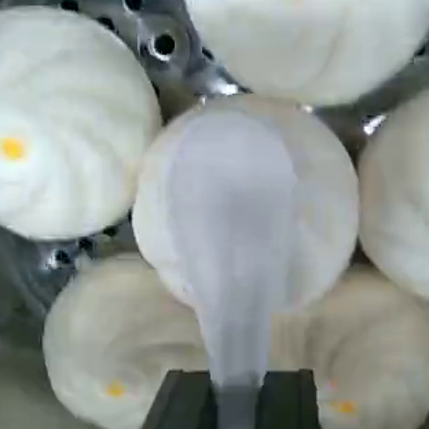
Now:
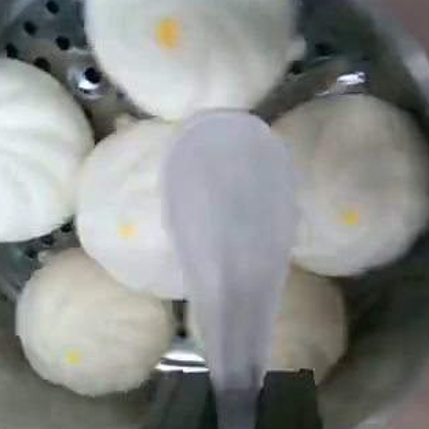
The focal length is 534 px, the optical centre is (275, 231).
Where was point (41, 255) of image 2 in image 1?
[79, 261]
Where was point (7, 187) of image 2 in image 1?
[57, 169]
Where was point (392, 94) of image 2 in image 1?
out of view
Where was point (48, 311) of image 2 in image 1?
[86, 330]
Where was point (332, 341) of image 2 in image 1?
out of view
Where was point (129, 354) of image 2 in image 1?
hidden
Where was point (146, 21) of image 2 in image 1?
out of view
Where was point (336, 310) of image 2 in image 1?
out of view
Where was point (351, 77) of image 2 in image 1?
out of view
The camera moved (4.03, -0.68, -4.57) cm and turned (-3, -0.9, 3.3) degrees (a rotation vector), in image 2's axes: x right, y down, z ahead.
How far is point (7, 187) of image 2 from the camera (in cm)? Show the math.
Match in image 1: (57, 169)
Lens distortion: small
Corrected for the turn = (57, 169) rotated by (3, 0.9, -3.3) degrees = (61, 153)
Parallax in x = 61 − 7 = 54 px
Pixels from centre = 61 − 275 = -214 px
Depth = (focal length × move right − pixels from centre × move ahead) / parallax = (534 × 4.03 − (-214) × (-4.57)) / 54 = (2152.02 − 977.98) / 54 = 1174.04 / 54 = 21.7 cm
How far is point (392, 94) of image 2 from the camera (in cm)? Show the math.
Match in image 1: out of view, so can't triangulate
Depth ≈ 23.2 cm
